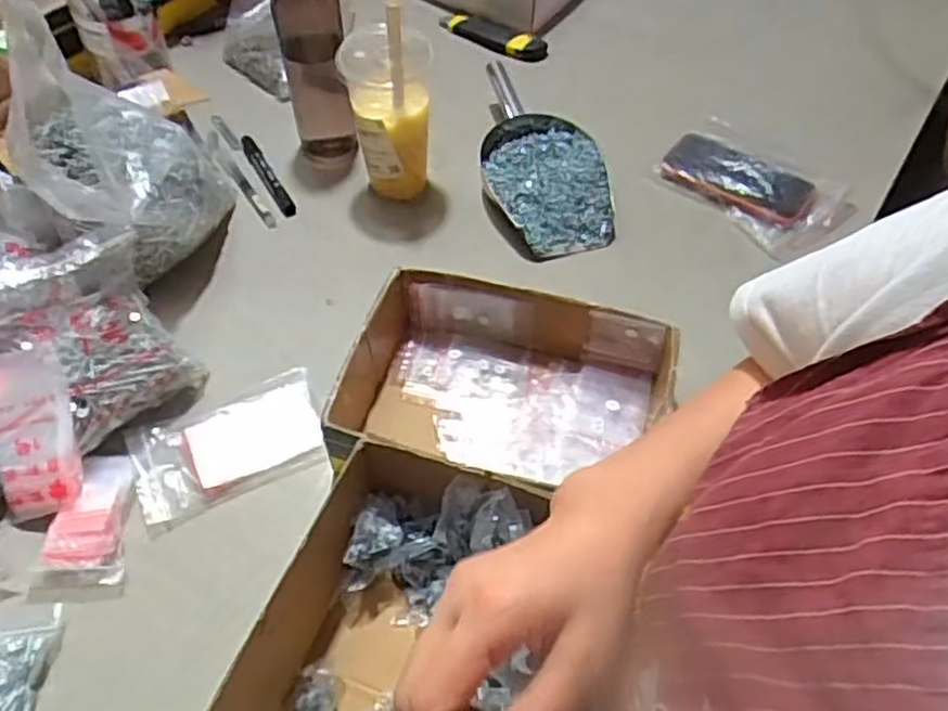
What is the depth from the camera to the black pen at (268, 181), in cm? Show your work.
Edge pixels: (242, 136), (293, 216)
True size parallel to the image plane: about 10.5 cm
Size in pixels = sqrt((293 - 242)^2 + (216 - 136)^2) = 95 px
Focal length: about 750 px
Distance = focal length * true size / size in pixels = 750 * 10.5 / 95 = 82.9 cm
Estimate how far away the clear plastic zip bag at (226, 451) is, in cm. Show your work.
Edge pixels: (135, 486), (319, 417)
True size parallel to the image plane: about 16.4 cm
Size in pixels = sqrt((319 - 135)^2 + (486 - 417)^2) = 197 px
Distance = focal length * true size / size in pixels = 750 * 16.4 / 197 = 62.4 cm
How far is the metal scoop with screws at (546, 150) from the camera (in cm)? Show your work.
Edge pixels: (500, 61), (539, 260)
True size parallel to the image plane: about 22.3 cm
Size in pixels = sqrt((539 - 500)^2 + (260 - 61)^2) = 203 px
Distance = focal length * true size / size in pixels = 750 * 22.3 / 203 = 82.4 cm
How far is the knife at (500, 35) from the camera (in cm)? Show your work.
Edge pixels: (441, 19), (547, 56)
True size parallel to the image plane: about 15.1 cm
Size in pixels = sqrt((547 - 441)^2 + (56 - 19)^2) = 112 px
Distance = focal length * true size / size in pixels = 750 * 15.1 / 112 = 101.1 cm
